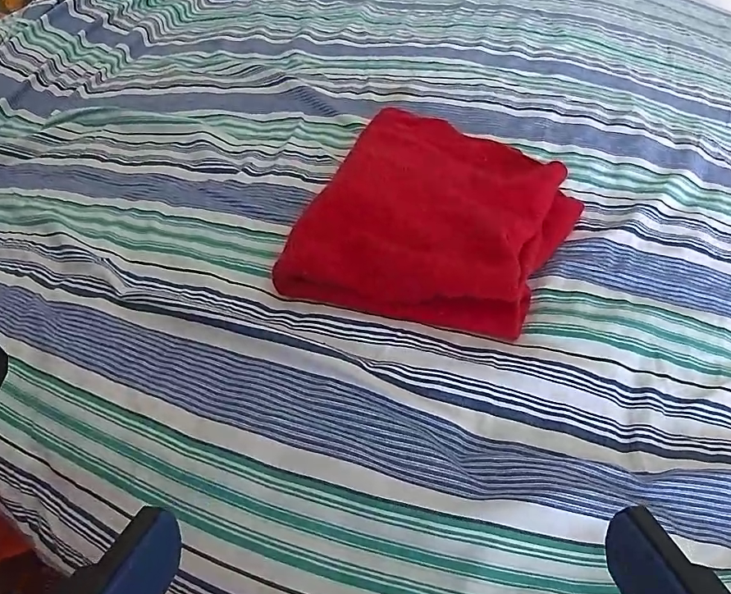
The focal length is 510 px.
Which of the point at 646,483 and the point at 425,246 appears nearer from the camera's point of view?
the point at 646,483

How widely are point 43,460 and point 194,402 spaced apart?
0.13m

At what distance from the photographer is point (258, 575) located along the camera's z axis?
0.23 m

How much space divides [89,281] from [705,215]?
567 mm

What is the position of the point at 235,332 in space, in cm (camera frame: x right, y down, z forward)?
(-8.9, 2.3, 33.7)

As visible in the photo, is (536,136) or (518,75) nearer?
(536,136)

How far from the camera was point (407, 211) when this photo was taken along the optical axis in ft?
1.18

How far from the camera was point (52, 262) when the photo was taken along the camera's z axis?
416 mm

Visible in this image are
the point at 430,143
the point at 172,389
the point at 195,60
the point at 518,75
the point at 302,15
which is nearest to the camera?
the point at 172,389

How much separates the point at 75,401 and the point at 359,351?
0.670 feet

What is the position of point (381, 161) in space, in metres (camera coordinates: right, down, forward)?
(0.012, -0.113, 0.409)

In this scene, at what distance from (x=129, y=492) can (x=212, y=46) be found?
75.7 cm

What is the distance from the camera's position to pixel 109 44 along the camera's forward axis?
2.537 feet

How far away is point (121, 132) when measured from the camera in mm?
587

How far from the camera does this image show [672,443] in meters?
0.26

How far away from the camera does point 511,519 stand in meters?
0.23

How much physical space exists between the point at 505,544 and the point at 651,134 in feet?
1.64

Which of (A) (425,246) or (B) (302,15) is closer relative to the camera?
(A) (425,246)

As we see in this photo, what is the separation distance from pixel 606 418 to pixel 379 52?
0.61 metres

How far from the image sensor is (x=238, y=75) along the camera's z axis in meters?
0.67

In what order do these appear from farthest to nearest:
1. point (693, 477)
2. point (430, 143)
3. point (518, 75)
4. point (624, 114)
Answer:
point (518, 75) > point (624, 114) > point (430, 143) > point (693, 477)

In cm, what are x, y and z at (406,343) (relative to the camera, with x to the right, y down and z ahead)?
(2.6, 2.9, 32.0)

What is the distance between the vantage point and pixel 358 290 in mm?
338
